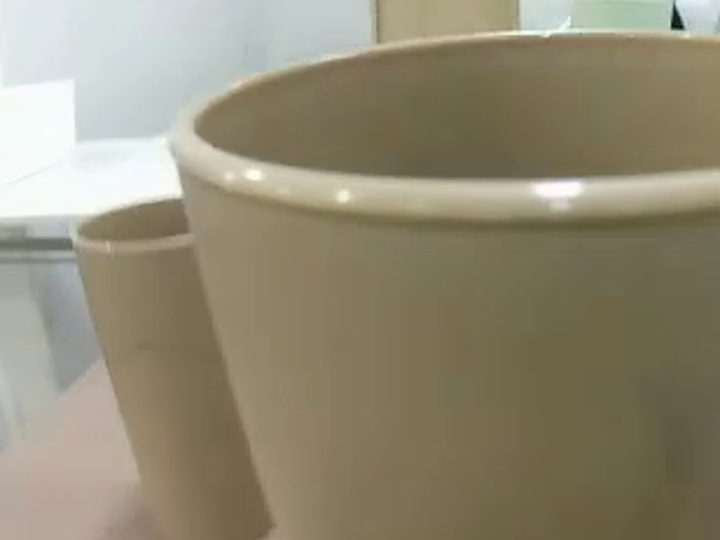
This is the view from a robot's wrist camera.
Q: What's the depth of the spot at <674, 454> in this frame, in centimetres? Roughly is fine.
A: 6 centimetres
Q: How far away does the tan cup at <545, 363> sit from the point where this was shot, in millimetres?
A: 60 millimetres
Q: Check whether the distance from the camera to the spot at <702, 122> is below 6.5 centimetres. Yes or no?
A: no
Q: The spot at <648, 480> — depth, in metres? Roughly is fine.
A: 0.06 metres
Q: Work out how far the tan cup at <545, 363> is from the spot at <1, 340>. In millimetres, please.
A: 2278 millimetres
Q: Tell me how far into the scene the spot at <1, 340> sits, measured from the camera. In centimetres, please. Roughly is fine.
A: 211 centimetres
